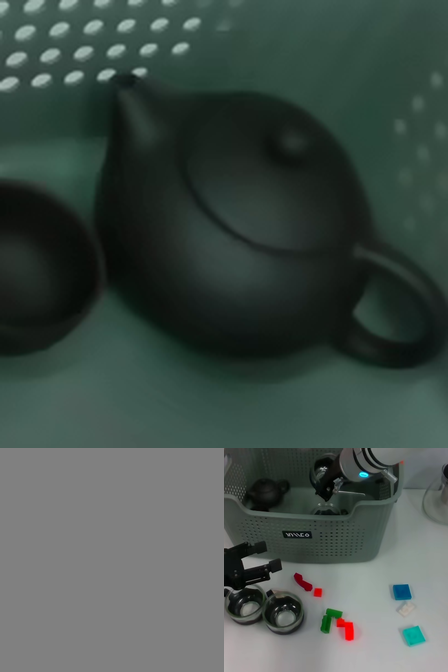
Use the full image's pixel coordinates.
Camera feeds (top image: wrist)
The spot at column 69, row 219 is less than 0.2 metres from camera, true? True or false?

false

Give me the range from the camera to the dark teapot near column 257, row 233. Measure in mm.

roughly 355 millimetres

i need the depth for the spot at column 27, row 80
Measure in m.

roughly 0.367 metres

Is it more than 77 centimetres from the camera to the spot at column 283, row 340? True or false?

false

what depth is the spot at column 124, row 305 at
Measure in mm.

roughly 379 millimetres

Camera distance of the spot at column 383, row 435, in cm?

roughly 38.8 centimetres

